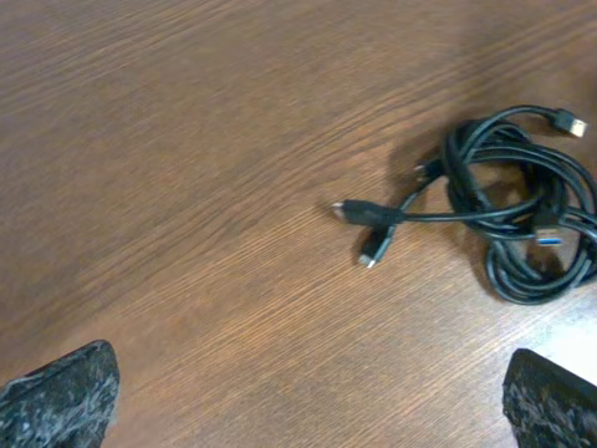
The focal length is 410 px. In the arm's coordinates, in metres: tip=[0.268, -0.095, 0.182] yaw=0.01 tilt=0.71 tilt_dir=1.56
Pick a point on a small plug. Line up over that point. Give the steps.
Small plug: at (565, 123)
Spot straight below the gripper: (311, 343)
Gap right in the image: about 0.197 m
Gap up in the image: about 0.168 m
Image right, in the arm's axes = (cos(yaw), sin(yaw)) = (cos(0.01), sin(0.01)) = (1.000, 0.010)
Image up, in the arm's axes = (-sin(yaw), cos(yaw)) = (-0.010, 1.000)
Move = gap right * image right + gap up * image up = 0.197 * (1.000, 0.010) + 0.168 * (-0.010, 1.000) = (0.195, 0.170) m
New position = tip + move = (0.268, -0.095) + (0.195, 0.170) = (0.463, 0.075) m
Distance to move = sqrt(0.195^2 + 0.170^2) = 0.259 m
Already lined up (within 0.02 m)? 0.259 >= 0.02, so no
